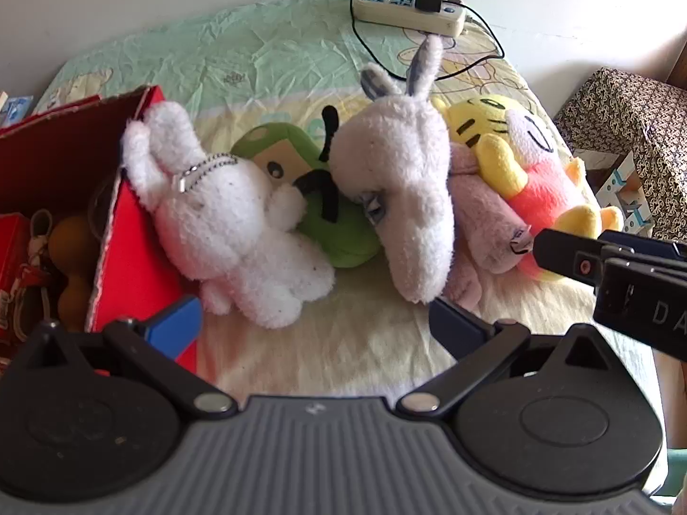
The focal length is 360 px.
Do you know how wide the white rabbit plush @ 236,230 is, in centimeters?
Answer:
Just about 7.7 cm.
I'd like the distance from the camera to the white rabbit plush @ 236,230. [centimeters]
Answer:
Roughly 19.5 cm from the viewpoint.
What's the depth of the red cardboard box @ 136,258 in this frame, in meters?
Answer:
Maybe 0.174 m.
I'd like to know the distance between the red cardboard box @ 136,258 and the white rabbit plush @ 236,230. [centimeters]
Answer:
Close to 5.9 cm.
